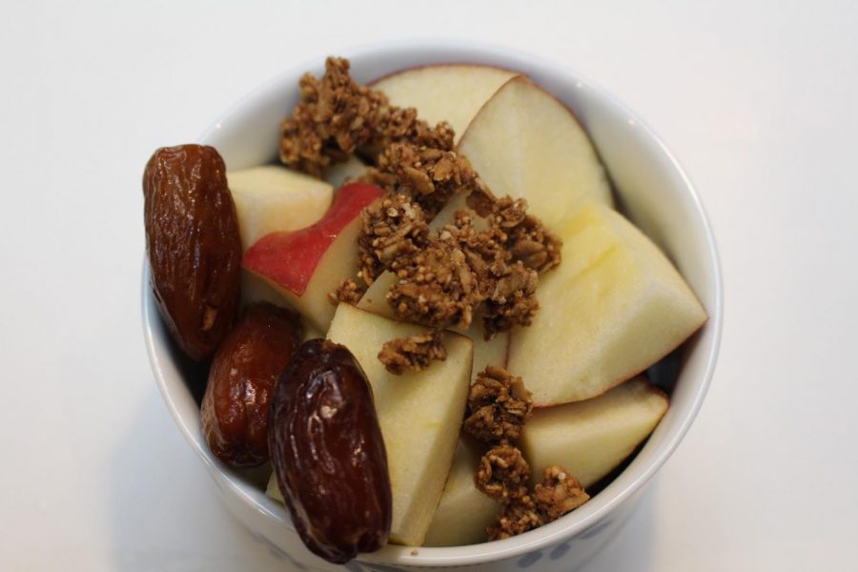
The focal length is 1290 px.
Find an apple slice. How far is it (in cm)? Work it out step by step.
Pixel: (410, 414)
Edges: (391, 320), (421, 541)
Size in pixels = sqrt((421 - 391)^2 + (541 - 320)^2) = 223 px
True size ≈ 3.8 cm
Distance from the camera = focal length * true size / size in pixels = 1290 * 3.8 / 223 = 22.0 cm
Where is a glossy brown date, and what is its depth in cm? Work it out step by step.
Pixel: (330, 454)
Edges: (313, 339), (347, 561)
Size in pixels = sqrt((347 - 313)^2 + (561 - 339)^2) = 225 px
True size ≈ 3.6 cm
Distance from the camera = focal length * true size / size in pixels = 1290 * 3.6 / 225 = 20.6 cm
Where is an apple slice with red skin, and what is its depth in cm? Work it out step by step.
Pixel: (314, 255)
Edges: (281, 296), (373, 185)
Size in pixels = sqrt((373 - 281)^2 + (296 - 185)^2) = 144 px
True size ≈ 2.7 cm
Distance from the camera = focal length * true size / size in pixels = 1290 * 2.7 / 144 = 24.2 cm
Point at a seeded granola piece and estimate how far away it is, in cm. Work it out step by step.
Pixel: (330, 119)
Edges: (291, 166), (358, 85)
Size in pixels = sqrt((358 - 291)^2 + (166 - 85)^2) = 105 px
True size ≈ 2.1 cm
Distance from the camera = focal length * true size / size in pixels = 1290 * 2.1 / 105 = 25.8 cm
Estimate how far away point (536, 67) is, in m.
0.265
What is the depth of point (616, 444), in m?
0.235
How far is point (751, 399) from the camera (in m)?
0.292
